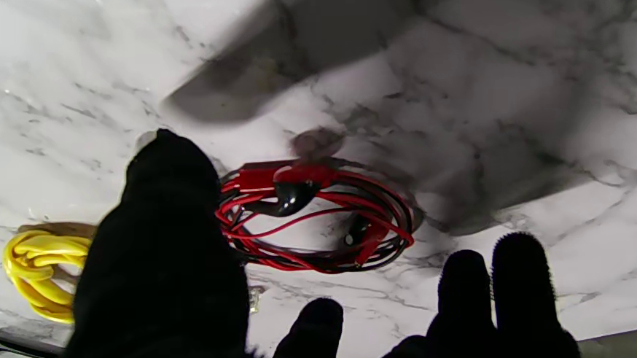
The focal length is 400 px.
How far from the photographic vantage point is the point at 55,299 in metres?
0.20

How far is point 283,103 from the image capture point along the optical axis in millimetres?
118

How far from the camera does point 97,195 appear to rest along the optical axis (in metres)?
0.16

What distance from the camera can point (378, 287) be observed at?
8.54 inches

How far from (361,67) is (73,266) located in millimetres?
173

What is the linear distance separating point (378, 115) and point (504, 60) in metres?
0.04

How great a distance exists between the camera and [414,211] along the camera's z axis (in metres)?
0.16

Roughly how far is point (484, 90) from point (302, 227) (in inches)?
3.66

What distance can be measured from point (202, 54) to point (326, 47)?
0.03 metres

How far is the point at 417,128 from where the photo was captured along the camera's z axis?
0.12 metres

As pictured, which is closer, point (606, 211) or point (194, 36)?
point (194, 36)

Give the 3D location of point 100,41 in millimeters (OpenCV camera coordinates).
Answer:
(-53, -34, 105)

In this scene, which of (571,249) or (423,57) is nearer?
(423,57)

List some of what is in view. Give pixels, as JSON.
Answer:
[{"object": "red cable coil", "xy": [316, 219]}, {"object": "yellow cable coil", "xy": [40, 267]}]

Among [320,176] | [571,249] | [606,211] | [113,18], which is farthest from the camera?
[571,249]

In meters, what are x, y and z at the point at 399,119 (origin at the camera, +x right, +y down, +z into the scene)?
(0.025, -0.018, 0.121)

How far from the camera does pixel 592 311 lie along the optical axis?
9.58 inches

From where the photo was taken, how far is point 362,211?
0.479 ft
